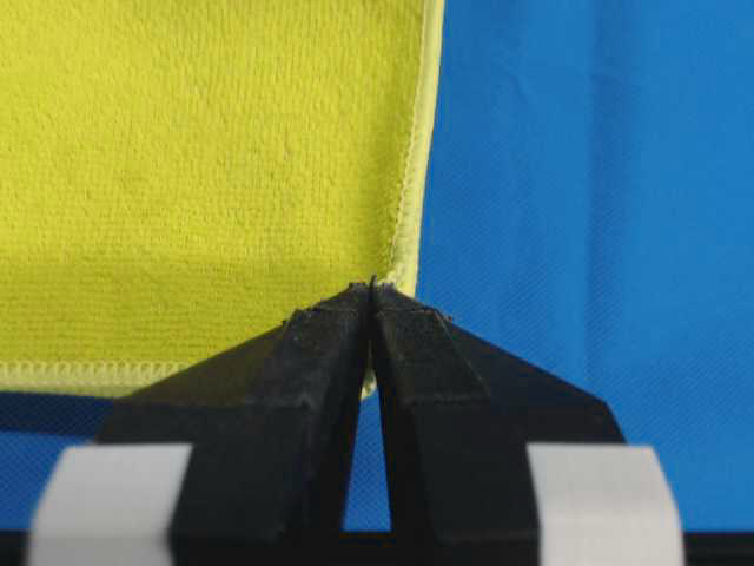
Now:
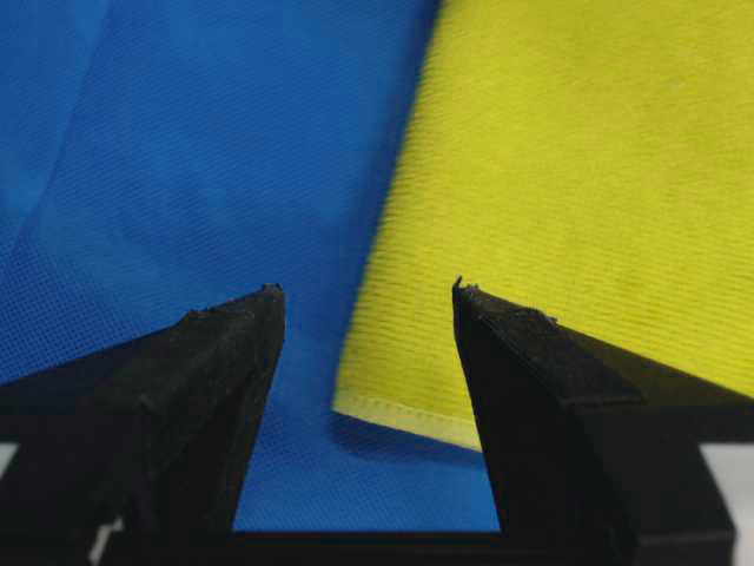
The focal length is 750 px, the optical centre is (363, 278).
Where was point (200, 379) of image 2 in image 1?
on the gripper
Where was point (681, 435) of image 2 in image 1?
on the gripper
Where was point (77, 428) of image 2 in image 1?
on the gripper
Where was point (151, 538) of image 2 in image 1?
on the gripper
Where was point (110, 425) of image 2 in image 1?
on the gripper
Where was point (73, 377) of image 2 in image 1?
on the gripper
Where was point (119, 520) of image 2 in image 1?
on the gripper
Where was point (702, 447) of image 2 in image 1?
on the gripper
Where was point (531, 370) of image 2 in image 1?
on the gripper
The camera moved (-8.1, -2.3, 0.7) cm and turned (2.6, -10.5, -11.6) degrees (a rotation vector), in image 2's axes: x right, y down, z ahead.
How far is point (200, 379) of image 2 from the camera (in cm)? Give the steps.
Match in image 1: it moves with the camera, so can't triangulate
Depth by eye ≈ 10.7 cm
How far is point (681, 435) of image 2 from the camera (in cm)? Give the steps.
Match in image 1: it moves with the camera, so can't triangulate
Depth by eye ≈ 8.9 cm
